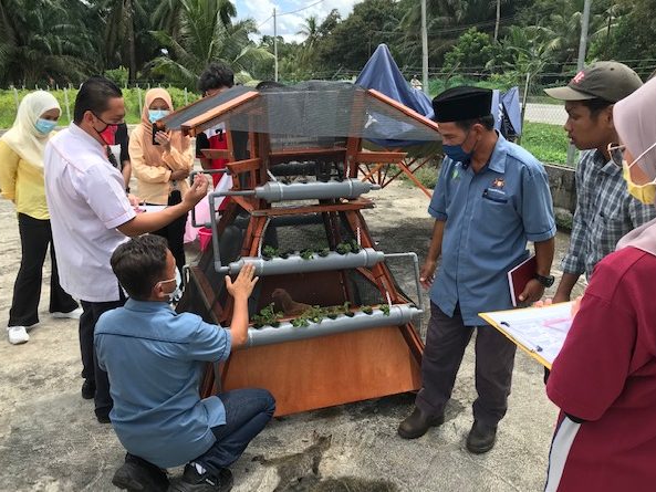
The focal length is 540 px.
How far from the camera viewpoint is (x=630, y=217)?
2049 millimetres

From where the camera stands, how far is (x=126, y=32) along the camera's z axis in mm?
31159

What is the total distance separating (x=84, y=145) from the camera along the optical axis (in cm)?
258

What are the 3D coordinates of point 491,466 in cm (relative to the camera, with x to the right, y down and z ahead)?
(79, 106, 261)

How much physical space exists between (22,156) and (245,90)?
5.69ft

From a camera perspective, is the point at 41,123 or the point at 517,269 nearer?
the point at 517,269

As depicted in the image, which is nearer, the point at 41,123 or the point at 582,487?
the point at 582,487

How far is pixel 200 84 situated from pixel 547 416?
134 inches

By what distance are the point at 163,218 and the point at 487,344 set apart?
1671 mm

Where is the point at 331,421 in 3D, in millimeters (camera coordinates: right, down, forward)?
(18, 960, 2950)

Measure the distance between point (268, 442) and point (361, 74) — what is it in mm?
5279

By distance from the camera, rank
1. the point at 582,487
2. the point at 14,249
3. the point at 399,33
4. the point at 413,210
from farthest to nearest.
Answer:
the point at 399,33 → the point at 413,210 → the point at 14,249 → the point at 582,487

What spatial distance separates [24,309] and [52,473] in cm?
173

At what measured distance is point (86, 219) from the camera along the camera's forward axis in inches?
104

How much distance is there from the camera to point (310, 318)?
9.13 feet

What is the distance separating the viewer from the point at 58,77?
29572mm

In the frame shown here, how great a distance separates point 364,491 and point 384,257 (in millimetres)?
1133

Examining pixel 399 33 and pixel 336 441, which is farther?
pixel 399 33

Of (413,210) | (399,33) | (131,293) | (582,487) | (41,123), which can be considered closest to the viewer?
(582,487)

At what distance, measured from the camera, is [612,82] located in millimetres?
2016

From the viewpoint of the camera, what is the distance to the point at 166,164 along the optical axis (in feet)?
13.2

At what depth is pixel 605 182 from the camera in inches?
86.0

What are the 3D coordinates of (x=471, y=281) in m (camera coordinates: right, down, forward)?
(0.67, 0.16, 2.53)
